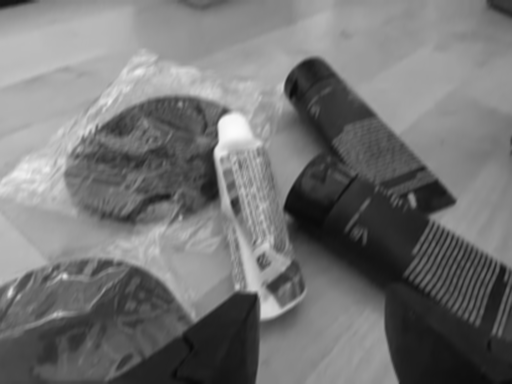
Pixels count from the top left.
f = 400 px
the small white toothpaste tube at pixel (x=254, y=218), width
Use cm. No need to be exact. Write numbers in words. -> Two centimetres
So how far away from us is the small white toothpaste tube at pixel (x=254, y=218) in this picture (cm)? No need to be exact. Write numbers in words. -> Fourteen centimetres
